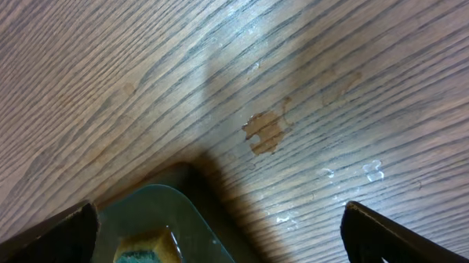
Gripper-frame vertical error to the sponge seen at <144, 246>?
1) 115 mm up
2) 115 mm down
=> 2)
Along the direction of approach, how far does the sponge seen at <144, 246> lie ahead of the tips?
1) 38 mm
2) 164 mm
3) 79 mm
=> 3)
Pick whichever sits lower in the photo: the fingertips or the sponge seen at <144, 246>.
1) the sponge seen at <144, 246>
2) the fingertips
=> 1)
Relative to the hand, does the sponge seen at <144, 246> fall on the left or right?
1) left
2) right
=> 1)
